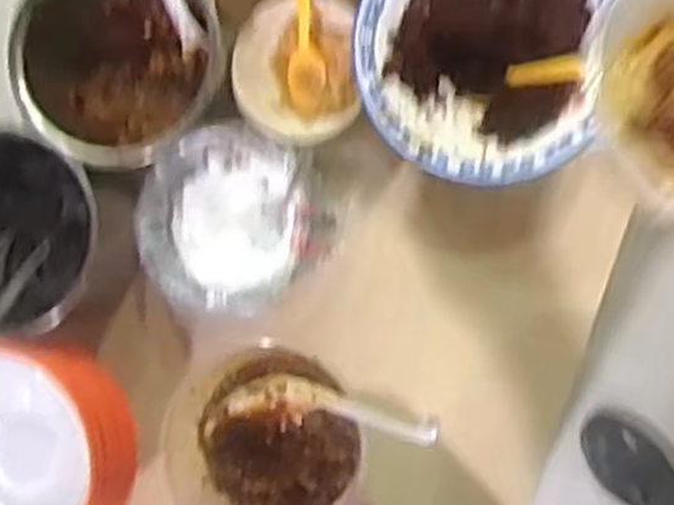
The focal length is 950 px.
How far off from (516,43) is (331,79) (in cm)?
15.2

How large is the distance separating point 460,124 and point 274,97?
0.505 feet

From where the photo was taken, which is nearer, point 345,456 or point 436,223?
point 345,456

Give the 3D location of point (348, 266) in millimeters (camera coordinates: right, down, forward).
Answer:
(12, 11, 756)

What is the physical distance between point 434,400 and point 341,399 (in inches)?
9.86

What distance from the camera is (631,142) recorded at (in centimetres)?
45.7

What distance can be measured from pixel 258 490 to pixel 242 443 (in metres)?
0.03

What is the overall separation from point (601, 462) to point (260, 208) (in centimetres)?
85.4

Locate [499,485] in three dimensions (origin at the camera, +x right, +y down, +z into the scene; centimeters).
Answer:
(12.8, 18.0, 73.6)

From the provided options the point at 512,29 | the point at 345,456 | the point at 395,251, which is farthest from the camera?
the point at 395,251

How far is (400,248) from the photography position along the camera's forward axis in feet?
2.47

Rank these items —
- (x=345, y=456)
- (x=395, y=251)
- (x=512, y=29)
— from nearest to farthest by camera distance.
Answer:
(x=345, y=456) → (x=512, y=29) → (x=395, y=251)

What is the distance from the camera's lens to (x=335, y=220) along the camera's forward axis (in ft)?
2.31

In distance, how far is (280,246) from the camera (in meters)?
0.74

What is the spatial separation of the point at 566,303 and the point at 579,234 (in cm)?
5.4

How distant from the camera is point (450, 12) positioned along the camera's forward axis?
686 millimetres

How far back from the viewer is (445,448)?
0.73m

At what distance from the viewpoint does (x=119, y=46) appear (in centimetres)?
80.1

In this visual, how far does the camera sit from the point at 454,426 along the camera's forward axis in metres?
0.74

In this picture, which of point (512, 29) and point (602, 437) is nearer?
point (512, 29)

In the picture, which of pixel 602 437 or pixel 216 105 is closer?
pixel 216 105

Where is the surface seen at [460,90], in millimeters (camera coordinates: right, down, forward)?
(96, -124, 720)

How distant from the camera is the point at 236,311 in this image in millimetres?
709
